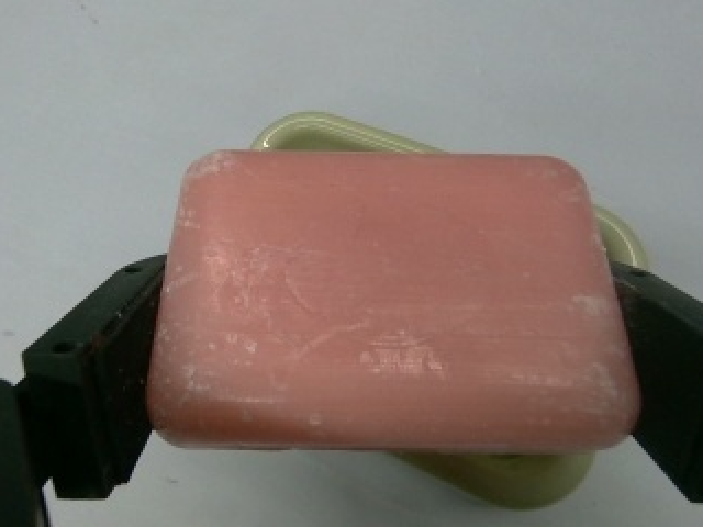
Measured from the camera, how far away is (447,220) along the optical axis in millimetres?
80

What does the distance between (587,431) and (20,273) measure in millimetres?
203

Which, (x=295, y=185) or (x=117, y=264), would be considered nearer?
(x=295, y=185)

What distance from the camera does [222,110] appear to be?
20.2 cm

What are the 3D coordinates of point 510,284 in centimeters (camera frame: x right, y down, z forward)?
(2.5, 0.3, 7.5)

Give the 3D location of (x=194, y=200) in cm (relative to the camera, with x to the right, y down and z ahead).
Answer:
(-2.7, -1.1, 8.2)

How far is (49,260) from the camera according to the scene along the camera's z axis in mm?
186

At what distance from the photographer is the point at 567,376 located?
0.070 metres

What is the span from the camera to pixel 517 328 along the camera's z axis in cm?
7.2

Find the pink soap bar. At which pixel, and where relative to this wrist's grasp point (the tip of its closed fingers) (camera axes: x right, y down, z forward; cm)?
(394, 315), offset (0.1, 0.1, -4.0)

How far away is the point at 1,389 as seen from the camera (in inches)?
2.45

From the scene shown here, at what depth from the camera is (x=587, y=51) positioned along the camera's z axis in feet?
0.630

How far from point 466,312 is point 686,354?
0.032m

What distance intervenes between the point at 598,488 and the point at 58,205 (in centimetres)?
22.0

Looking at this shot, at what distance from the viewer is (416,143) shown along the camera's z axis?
149 mm

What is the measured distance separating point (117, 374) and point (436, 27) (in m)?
0.193

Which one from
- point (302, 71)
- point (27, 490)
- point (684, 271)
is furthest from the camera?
point (302, 71)
